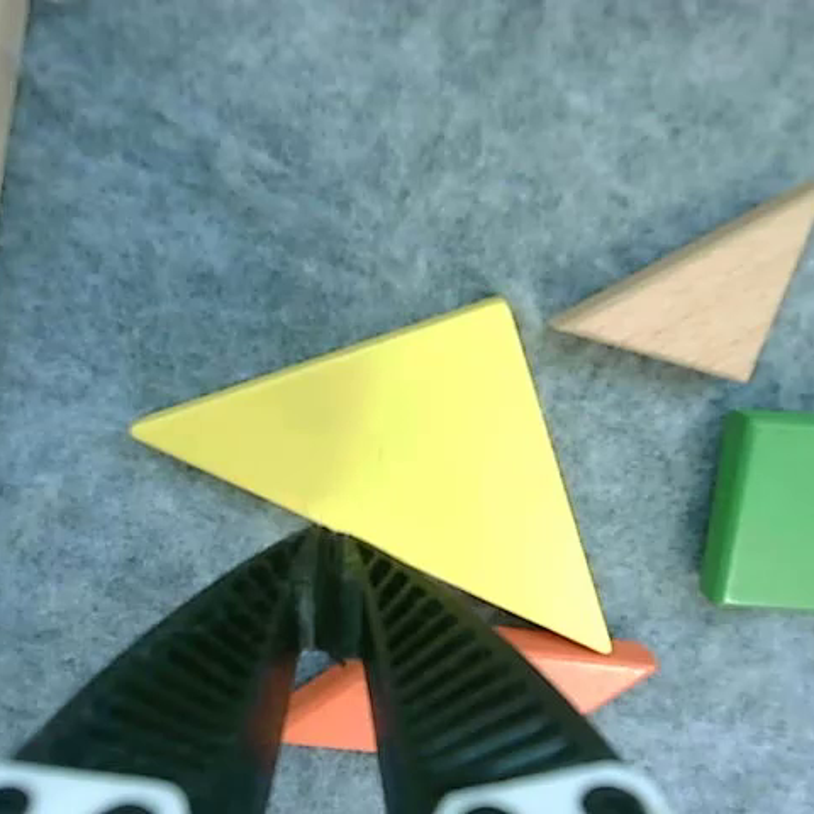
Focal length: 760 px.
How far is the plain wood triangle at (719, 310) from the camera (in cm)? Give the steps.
Physical span ≈ 2.4 cm
Edges: (685, 246), (752, 370)
Apparent span = √((752 - 685)² + (370 - 246)²) = 141 px
Distance = focal length × physical span / apparent span = 760 × 2.4 / 141 = 12.9 cm
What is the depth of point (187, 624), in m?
0.101
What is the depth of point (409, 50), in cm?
12.5
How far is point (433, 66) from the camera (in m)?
0.126
